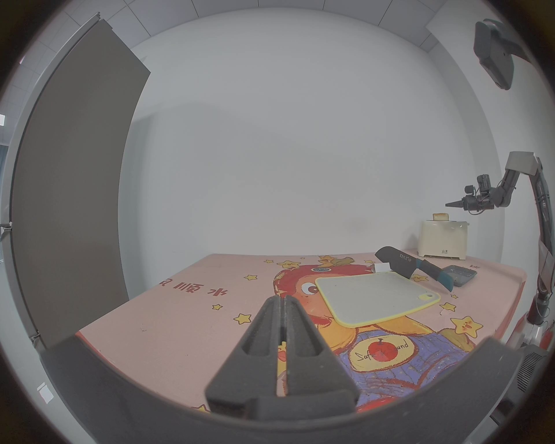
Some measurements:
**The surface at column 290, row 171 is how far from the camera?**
That's 63.0 centimetres.

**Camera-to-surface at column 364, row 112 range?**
I'd say 61.7 centimetres.

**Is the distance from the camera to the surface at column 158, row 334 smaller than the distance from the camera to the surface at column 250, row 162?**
yes

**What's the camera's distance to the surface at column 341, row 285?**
33.5 centimetres.

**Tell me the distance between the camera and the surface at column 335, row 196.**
Roughly 63.4 centimetres.

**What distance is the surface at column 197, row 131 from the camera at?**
About 62.2 centimetres.

